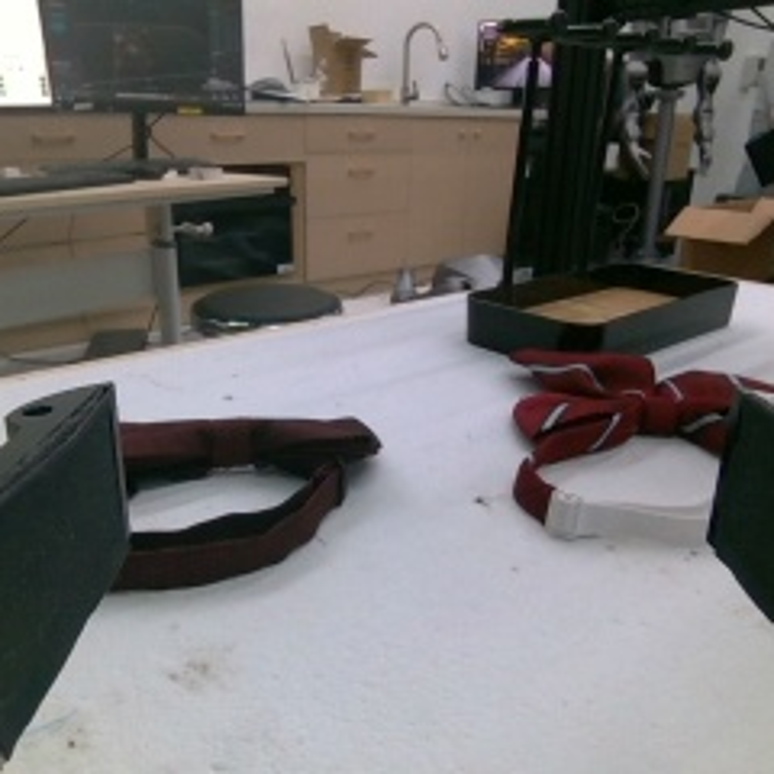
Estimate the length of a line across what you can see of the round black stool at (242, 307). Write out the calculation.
Actual span ≈ 30.6 cm
Opposite edges: (193, 316), (330, 293)
Span in pixels = √((330 - 193)² + (316 - 293)²) = 139 px
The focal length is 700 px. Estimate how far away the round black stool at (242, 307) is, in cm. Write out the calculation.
Depth = focal length × actual span / span in pixels = 700 × 30.6 / 139 = 154.1 cm
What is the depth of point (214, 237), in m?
2.80
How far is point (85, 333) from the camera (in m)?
2.54
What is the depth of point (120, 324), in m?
2.58
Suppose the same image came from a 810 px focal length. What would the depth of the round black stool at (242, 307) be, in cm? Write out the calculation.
Depth = focal length × actual span / span in pixels = 810 × 30.6 / 139 = 178.3 cm
